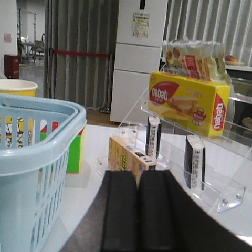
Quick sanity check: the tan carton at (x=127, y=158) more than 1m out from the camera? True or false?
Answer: false
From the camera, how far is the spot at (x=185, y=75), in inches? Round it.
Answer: Close to 22in.
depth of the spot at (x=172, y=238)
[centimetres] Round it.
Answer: Maybe 7cm.
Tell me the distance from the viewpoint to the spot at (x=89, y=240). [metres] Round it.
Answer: Close to 0.07m.
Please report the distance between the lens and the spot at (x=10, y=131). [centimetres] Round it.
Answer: 44cm or so.
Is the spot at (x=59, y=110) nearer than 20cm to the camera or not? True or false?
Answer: false
